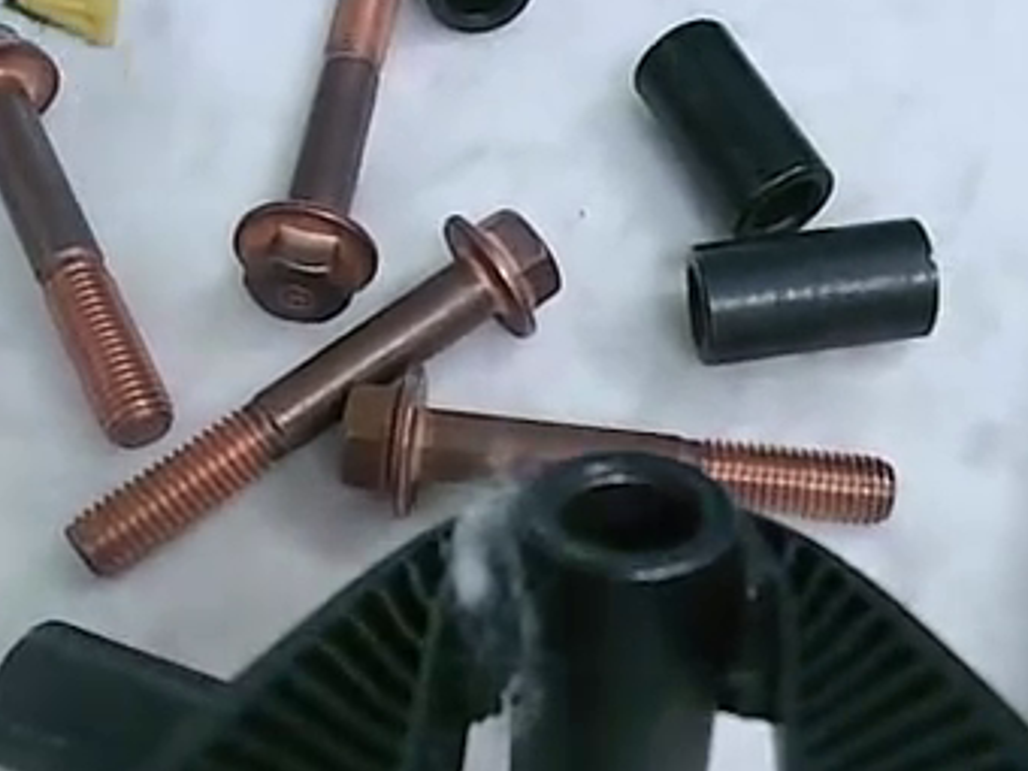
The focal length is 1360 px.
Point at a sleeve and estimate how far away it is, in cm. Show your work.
Location: (612, 669)
Edges: (484, 705), (778, 623)
Size in the image = sqrt((778 - 484)**2 + (705 - 623)**2) = 305 px
Physical size ~ 2.8 cm
Distance from the camera = focal length * physical size / size in the image = 1360 * 2.8 / 305 = 12.5 cm
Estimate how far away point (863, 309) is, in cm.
20.3
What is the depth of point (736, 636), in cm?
12.3
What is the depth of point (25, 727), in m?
0.163
